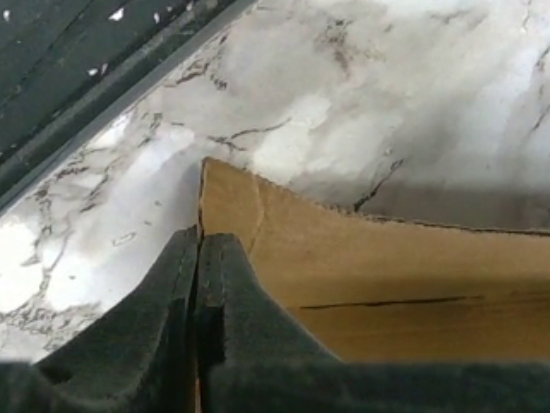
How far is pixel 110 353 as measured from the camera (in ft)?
0.267

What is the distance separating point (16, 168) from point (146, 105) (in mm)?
35

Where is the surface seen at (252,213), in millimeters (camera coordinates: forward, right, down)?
(161, -5, 1)

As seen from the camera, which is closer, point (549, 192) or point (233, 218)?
point (233, 218)

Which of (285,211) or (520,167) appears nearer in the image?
(285,211)

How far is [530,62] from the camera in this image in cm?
18.9

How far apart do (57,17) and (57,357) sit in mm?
98

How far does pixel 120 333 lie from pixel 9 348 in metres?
0.104

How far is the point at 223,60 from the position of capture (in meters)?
0.166

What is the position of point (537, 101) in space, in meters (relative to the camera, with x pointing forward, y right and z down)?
(0.194, 0.074, -0.030)

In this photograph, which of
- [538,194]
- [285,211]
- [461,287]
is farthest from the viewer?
[538,194]

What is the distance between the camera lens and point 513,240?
0.175 metres

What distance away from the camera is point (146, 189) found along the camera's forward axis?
0.172 meters

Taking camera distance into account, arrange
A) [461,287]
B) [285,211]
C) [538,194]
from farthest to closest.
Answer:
[538,194] > [461,287] > [285,211]

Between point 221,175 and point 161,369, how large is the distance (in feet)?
0.319

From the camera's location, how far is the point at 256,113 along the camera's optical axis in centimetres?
17.3

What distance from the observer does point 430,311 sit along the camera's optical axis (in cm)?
18.4

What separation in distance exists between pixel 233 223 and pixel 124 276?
0.037 metres

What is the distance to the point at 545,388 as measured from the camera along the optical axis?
35 mm

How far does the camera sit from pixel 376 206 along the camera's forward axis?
19.2 cm

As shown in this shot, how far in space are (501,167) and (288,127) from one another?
66mm

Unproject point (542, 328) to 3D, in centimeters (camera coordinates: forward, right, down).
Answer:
(18.4, 7.0, 3.2)

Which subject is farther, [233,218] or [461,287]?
[461,287]
